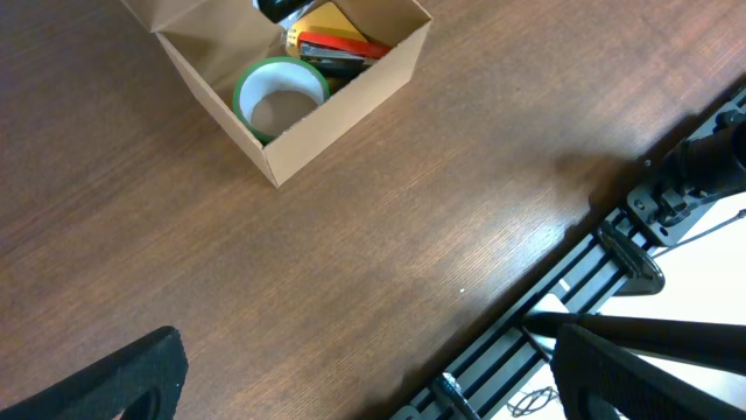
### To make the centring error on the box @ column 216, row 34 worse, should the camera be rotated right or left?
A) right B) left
A

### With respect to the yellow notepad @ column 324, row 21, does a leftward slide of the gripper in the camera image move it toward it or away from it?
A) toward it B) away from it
A

